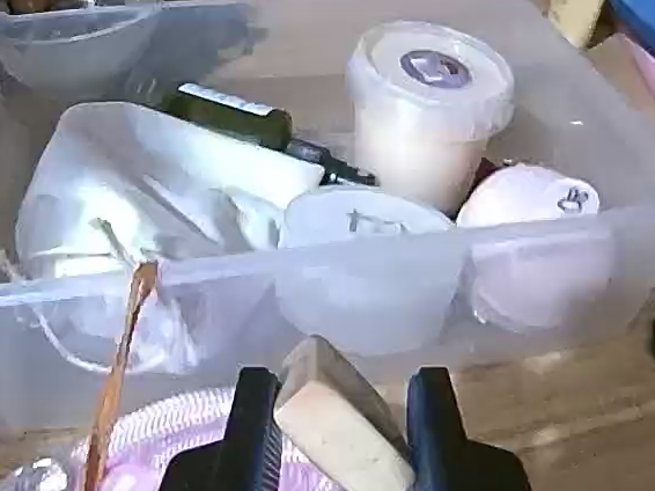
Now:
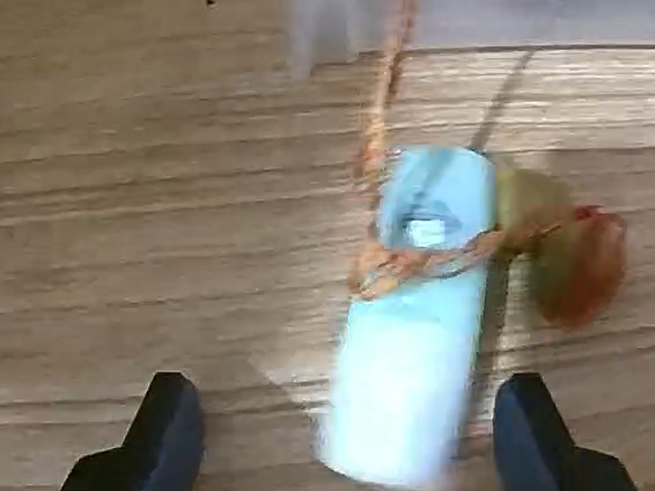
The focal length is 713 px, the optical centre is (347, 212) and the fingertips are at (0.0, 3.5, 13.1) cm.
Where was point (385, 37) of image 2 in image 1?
[39, 420]
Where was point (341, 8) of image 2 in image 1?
out of view
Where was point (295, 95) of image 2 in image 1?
out of view
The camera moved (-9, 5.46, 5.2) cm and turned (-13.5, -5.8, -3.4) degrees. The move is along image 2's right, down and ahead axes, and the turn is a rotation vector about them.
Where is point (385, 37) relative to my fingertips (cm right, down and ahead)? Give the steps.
Match in image 1: (39, 420)
Lens distortion: too large to triangulate
Depth by eye ≈ 17.6 cm
Right of the camera = (x − centre x) × depth ÷ focal length = (385 − 347) × 17.6 ÷ 713 = 0.9 cm
Down from the camera = (y − centre y) × depth ÷ focal length = (37 − 212) × 17.6 ÷ 713 = -4.3 cm
Offset = (right, down, depth) − fingertips = (0.9, -4.3, 17.6) − (0.0, 3.5, 13.1) = (0.9, -7.8, 4.5) cm
Between the fingers? no
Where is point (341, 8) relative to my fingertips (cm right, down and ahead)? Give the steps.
Match in image 1: out of view, so can't triangulate
Depth by eye ≈ 16.2 cm
Right of the camera ≈ -0.1 cm
Down from the camera ≈ -4.8 cm
Offset = (right, down, depth) − fingertips = (-0.1, -4.8, 16.2) − (0.0, 3.5, 13.1) = (-0.1, -8.3, 3.1) cm
Between the fingers? no
